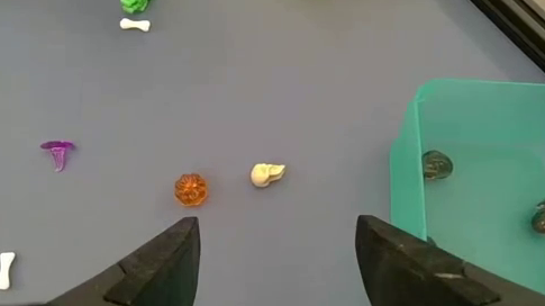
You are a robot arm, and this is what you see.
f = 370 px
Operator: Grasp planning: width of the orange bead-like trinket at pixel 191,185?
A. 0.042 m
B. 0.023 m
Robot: B. 0.023 m
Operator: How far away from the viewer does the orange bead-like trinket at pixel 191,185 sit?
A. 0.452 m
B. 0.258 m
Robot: B. 0.258 m
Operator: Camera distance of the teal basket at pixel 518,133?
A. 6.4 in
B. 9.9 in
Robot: B. 9.9 in
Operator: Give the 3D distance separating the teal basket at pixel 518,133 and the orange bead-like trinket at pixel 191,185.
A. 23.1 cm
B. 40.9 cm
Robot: A. 23.1 cm
